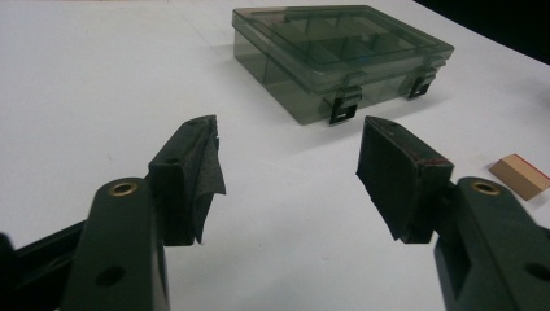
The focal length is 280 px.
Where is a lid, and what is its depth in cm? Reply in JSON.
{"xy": [331, 43], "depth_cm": 27.8}
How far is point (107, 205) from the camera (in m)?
0.067
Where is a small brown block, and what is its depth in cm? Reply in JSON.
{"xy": [514, 171], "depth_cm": 22.5}
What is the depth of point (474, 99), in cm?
34.0
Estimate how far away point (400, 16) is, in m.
0.543
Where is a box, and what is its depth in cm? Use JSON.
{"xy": [346, 70], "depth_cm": 21.6}
